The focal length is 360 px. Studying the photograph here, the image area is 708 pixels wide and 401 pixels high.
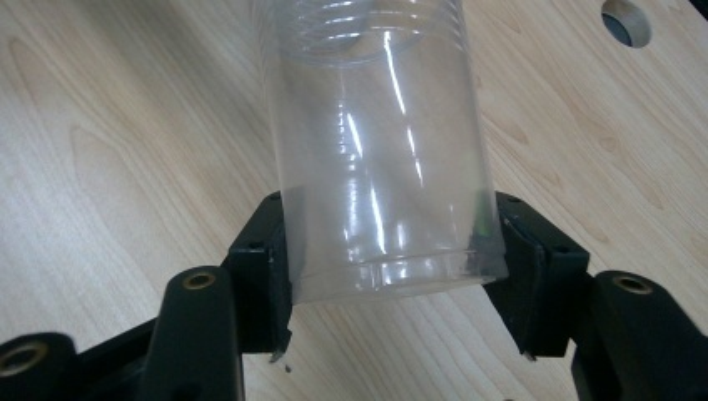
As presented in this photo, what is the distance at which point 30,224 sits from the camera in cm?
16.7

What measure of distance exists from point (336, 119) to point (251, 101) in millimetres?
146

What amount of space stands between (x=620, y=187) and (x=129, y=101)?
31.6cm

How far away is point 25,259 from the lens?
16.4cm

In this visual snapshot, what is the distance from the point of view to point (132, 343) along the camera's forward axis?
6.5cm

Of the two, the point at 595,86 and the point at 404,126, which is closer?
the point at 404,126

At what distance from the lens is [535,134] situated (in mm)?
248

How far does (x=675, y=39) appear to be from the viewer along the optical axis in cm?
30.9

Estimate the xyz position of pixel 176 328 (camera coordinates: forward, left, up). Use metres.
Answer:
(0.056, 0.028, -0.020)

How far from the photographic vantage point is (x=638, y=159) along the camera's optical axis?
0.865 ft

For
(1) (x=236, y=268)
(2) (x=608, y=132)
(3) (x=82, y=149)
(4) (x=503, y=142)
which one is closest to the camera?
(1) (x=236, y=268)

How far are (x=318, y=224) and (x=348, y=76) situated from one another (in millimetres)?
33

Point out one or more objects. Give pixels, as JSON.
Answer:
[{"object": "clear cup", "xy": [376, 157]}]

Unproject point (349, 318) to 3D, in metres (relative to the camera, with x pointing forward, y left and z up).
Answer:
(0.189, 0.001, -0.061)

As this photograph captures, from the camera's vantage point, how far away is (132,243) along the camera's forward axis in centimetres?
17.6

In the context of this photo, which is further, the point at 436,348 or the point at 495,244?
the point at 436,348

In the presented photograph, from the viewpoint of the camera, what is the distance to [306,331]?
0.18 meters
